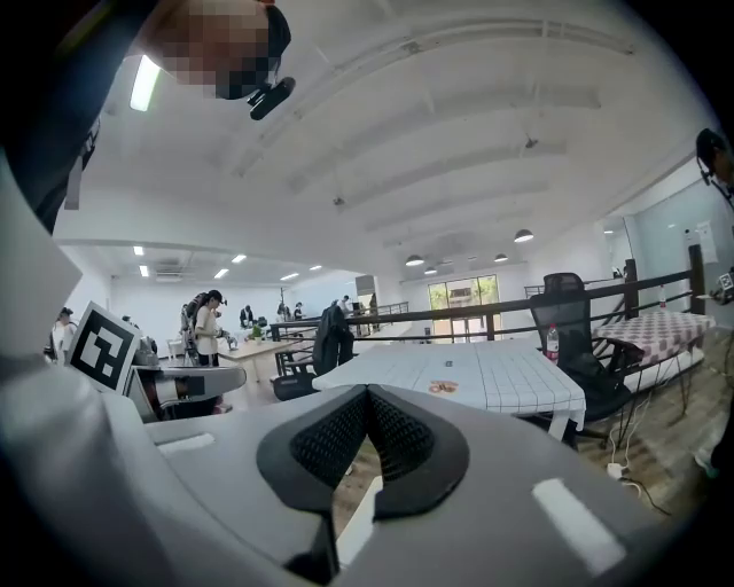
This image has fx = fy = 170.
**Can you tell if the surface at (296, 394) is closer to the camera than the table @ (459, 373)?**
nope

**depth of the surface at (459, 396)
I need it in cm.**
About 55.1 centimeters from the camera.

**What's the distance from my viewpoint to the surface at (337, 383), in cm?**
82.5 centimeters or so.

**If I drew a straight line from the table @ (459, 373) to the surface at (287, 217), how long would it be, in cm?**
Just about 336.3 centimeters.

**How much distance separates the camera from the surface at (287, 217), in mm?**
2842 millimeters from the camera.

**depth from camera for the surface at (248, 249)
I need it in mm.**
It's 2306 millimeters away.

